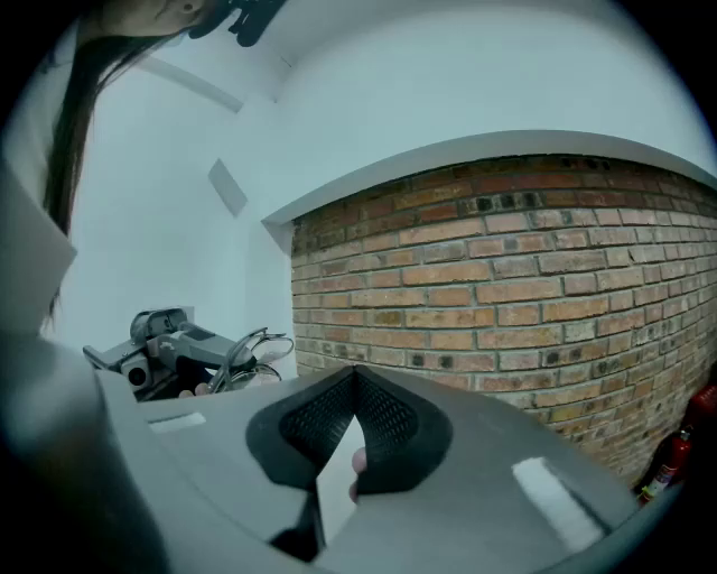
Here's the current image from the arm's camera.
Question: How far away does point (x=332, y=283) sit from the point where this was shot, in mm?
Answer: 623 mm

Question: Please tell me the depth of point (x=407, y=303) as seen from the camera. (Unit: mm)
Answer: 483 mm

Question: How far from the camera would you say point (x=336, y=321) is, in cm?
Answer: 60.2 cm

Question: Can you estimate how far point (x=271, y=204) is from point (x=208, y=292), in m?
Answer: 0.406 m

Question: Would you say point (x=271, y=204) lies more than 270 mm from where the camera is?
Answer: yes

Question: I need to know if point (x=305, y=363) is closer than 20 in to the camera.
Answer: no

